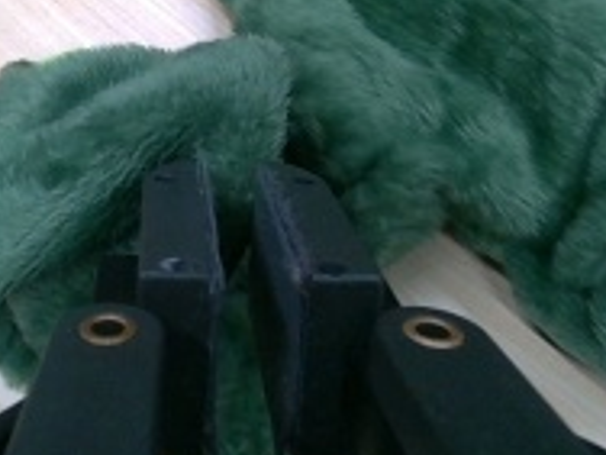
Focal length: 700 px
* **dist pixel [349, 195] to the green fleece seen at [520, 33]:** 5.0cm
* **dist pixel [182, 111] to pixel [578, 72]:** 8.7cm
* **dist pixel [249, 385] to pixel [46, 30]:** 13.2cm
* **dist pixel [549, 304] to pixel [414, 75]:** 5.7cm
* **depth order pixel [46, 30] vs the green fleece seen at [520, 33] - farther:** pixel [46, 30]
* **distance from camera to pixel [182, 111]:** 10.9cm
